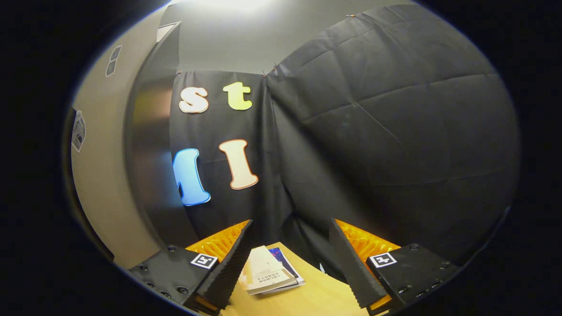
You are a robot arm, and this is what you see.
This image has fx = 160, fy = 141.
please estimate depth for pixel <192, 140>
It's roughly 71.6 cm from the lens.

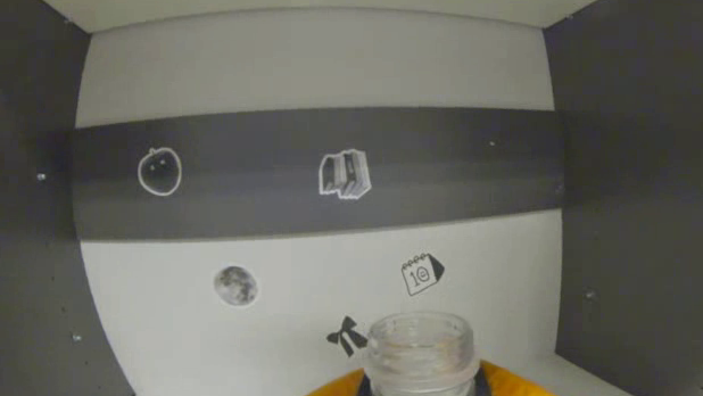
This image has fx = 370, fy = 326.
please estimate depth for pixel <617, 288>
It's roughly 26.7 cm from the lens.

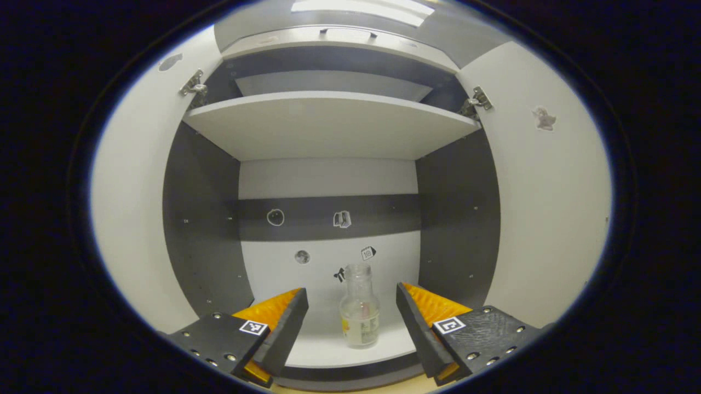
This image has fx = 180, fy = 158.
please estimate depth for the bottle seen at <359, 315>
It's roughly 20.7 cm from the lens.

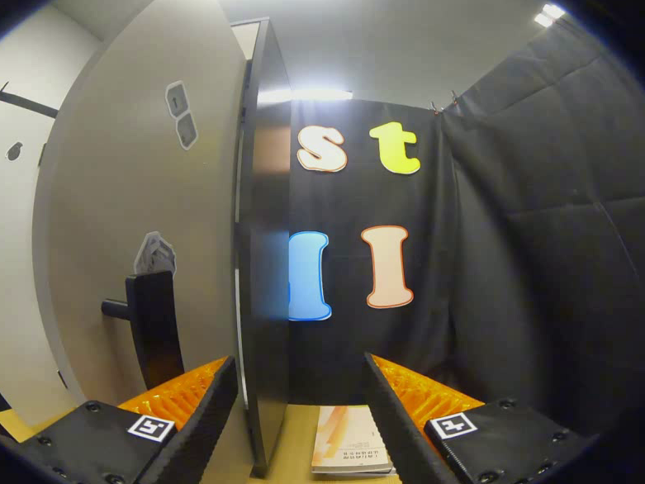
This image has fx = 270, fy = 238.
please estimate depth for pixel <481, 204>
It's roughly 78.0 cm from the lens.

